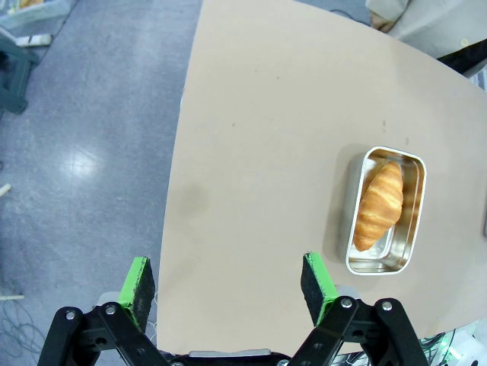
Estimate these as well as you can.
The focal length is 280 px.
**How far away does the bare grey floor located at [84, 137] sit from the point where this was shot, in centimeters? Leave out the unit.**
116.8

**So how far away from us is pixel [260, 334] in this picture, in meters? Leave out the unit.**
0.411

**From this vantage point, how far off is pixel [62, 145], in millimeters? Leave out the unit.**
1155

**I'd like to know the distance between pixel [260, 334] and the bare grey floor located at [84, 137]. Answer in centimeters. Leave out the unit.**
118.1

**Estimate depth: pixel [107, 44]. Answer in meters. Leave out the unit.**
1.142

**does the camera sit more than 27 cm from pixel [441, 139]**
Yes

